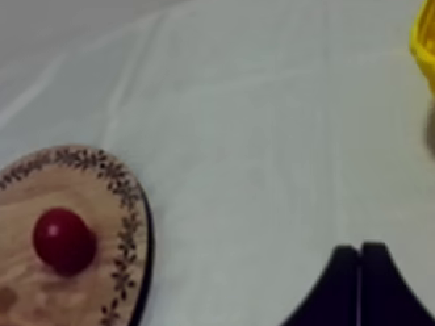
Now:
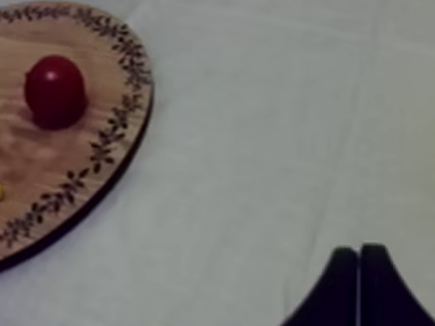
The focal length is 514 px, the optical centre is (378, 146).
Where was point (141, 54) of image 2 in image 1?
[124, 173]
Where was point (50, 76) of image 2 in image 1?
[52, 230]
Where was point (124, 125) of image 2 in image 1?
[132, 246]
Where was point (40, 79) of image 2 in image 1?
[45, 236]
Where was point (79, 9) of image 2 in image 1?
[57, 152]
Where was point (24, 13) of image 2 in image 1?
[12, 176]
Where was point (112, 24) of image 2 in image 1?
[89, 154]
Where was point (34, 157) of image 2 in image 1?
[70, 305]
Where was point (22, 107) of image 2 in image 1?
[42, 264]
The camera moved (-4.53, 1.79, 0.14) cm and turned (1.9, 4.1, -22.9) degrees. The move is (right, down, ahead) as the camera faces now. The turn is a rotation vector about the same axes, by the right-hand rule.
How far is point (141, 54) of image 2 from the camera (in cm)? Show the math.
In image 1: (124, 173)
Lens distortion: too large to triangulate
Depth by eye ≈ 38.2 cm
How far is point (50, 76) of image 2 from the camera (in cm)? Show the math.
In image 1: (52, 230)
Lens distortion: too large to triangulate
Depth by eye ≈ 30.5 cm
